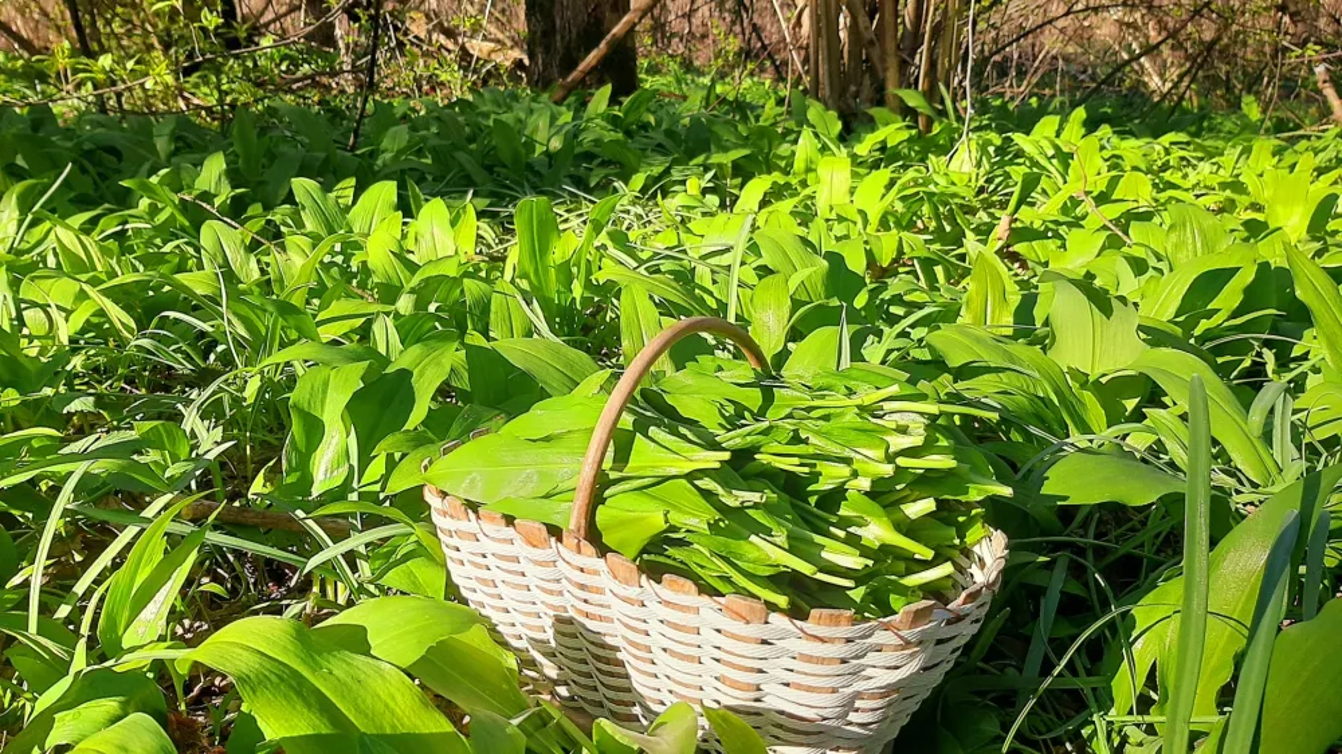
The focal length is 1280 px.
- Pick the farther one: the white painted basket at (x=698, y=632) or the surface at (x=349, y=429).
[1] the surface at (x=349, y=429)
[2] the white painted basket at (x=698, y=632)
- 1
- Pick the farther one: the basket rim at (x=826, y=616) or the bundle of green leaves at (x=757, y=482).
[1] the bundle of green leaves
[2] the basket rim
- 1
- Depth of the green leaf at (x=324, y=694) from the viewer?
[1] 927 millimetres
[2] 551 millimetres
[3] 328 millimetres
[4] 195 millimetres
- 2
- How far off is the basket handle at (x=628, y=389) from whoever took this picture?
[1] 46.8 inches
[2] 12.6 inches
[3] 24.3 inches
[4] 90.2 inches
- 3
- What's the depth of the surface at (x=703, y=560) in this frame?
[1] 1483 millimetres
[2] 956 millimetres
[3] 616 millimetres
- 3
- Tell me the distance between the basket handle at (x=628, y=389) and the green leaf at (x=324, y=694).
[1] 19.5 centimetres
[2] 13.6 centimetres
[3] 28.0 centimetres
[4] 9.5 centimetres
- 1
